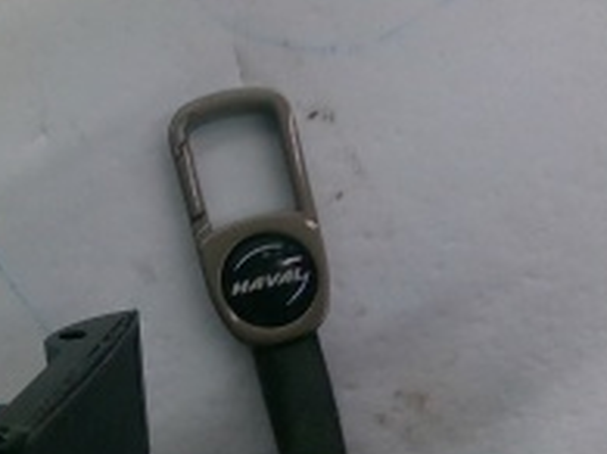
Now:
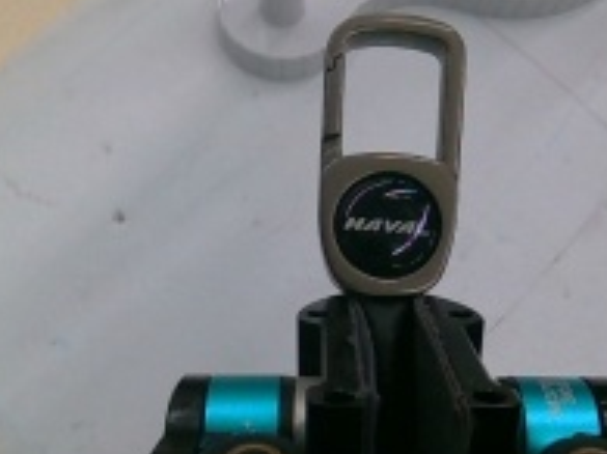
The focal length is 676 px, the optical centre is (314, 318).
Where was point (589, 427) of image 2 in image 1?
on the gripper
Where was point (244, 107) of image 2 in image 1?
out of view
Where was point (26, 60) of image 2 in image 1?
out of view
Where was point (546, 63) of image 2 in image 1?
out of view
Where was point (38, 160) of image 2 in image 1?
out of view
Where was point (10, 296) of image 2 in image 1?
out of view
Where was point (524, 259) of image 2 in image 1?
out of view
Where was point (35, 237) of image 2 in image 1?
out of view
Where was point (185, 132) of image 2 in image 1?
out of view
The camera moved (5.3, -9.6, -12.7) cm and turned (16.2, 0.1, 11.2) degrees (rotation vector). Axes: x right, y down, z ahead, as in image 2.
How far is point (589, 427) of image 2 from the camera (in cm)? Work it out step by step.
In image 1: it moves with the camera, so can't triangulate
Estimated depth ~ 8.7 cm
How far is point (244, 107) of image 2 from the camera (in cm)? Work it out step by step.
In image 1: out of view, so can't triangulate
Estimated depth ~ 30.8 cm
